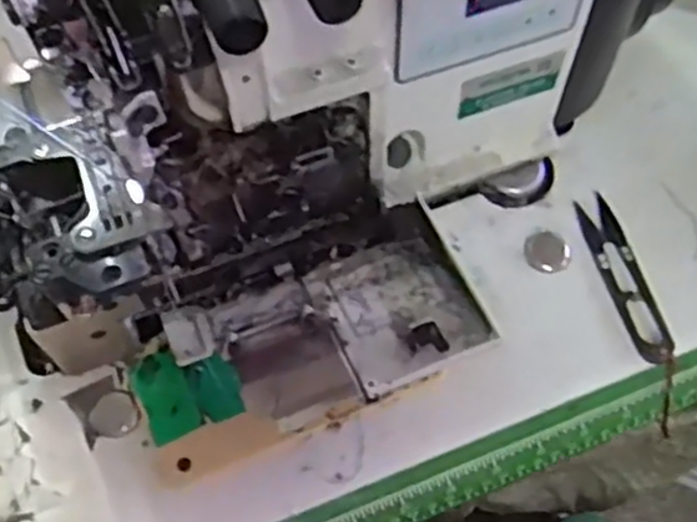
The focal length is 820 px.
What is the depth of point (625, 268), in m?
0.435
